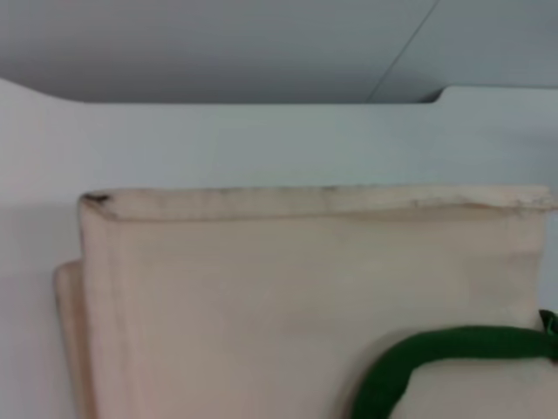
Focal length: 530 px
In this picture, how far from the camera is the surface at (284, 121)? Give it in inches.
17.7 inches
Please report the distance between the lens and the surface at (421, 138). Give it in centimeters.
49.8 centimeters
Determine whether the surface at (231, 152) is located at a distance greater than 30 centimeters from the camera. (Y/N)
Y
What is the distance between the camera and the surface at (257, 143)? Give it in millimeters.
434 millimeters
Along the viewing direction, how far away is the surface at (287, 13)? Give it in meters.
0.394 meters
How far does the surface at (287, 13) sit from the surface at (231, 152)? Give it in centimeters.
11.2 centimeters
